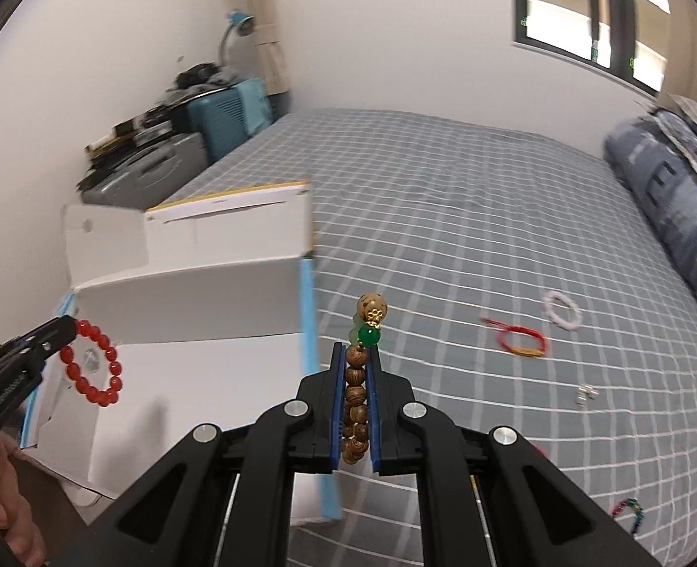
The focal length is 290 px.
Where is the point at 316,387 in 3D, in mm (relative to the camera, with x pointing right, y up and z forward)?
(-10, -34, 90)

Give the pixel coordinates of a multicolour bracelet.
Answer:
[629,507]

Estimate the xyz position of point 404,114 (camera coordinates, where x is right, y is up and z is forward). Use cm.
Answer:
(22.1, 68.1, 101.9)

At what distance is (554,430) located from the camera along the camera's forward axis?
9.29 inches

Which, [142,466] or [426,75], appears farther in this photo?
[426,75]

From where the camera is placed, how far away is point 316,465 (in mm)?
64

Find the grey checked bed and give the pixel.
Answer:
(445, 237)

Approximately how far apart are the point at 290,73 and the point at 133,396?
1.351 m

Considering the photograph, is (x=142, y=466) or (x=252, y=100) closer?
(x=142, y=466)

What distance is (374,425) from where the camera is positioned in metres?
0.074

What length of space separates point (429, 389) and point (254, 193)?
0.420m

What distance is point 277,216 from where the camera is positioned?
495 mm

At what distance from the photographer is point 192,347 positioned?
1.140ft

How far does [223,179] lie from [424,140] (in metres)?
0.666

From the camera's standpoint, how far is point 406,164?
2.571ft

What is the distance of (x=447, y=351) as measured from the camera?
1.098 feet

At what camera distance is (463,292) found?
1.338 feet

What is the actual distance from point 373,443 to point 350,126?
110.6cm

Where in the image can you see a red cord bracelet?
(523, 342)

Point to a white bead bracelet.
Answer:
(561, 310)

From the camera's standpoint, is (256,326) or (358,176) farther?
(358,176)

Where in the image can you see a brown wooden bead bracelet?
(356, 398)
